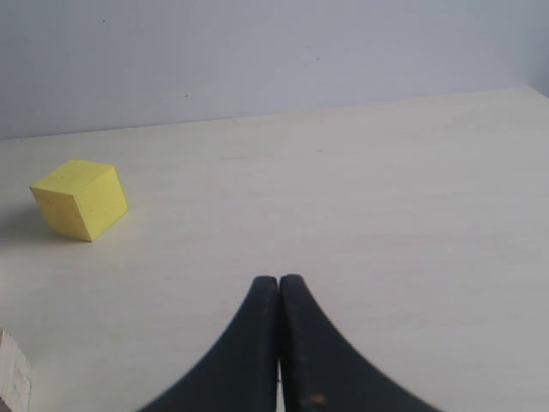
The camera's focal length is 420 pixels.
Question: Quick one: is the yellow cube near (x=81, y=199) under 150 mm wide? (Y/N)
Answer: Y

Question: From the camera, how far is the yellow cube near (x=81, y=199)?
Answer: Maybe 0.423 m.

